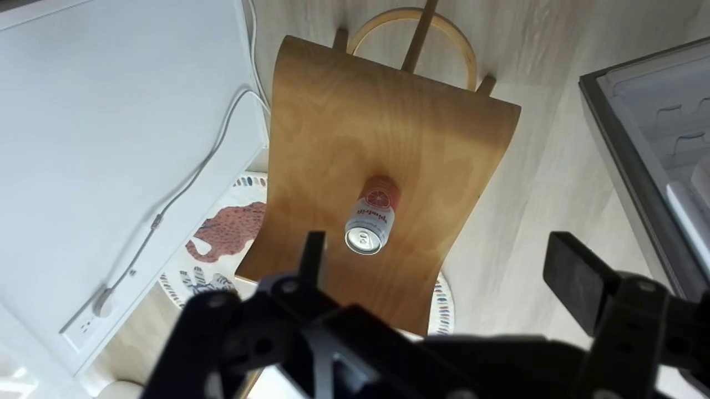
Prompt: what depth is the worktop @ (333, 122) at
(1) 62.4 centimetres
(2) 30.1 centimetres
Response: (1) 62.4 centimetres

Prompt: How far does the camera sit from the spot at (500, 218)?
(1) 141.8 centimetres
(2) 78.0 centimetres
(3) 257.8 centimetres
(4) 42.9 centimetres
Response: (1) 141.8 centimetres

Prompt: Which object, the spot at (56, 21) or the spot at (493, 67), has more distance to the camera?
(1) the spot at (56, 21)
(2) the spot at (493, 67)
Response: (2) the spot at (493, 67)

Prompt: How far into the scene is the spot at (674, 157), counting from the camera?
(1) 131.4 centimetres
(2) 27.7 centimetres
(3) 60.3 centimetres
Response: (3) 60.3 centimetres

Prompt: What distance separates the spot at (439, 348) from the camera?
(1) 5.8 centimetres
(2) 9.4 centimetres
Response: (2) 9.4 centimetres

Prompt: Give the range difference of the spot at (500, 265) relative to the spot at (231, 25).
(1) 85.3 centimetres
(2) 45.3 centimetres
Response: (2) 45.3 centimetres

